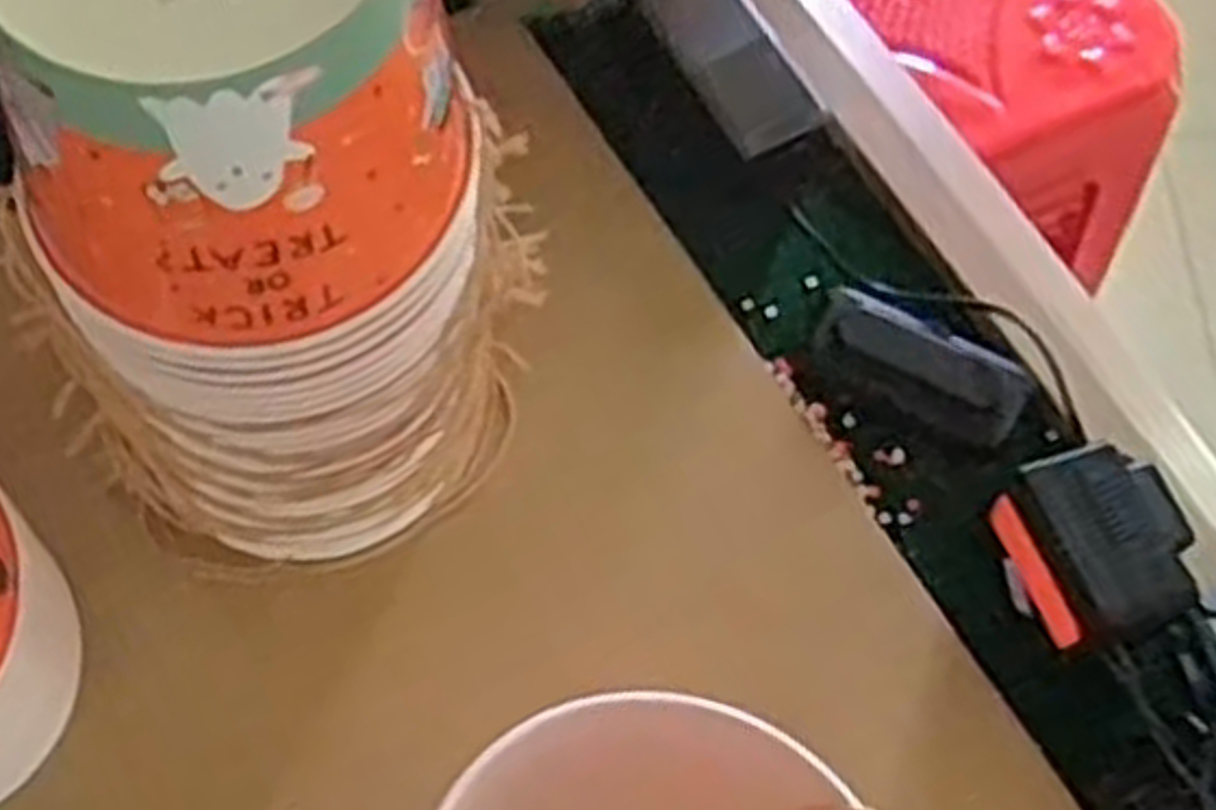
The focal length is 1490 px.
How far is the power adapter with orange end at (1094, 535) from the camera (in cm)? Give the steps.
Opposite edges: (1052, 454), (1144, 634)
Physical size ≈ 8.6 cm
Apparent size = √((1144 - 1052)² + (634 - 454)²) = 202 px
Distance = focal length × physical size / apparent size = 1490 × 8.6 / 202 = 63.4 cm
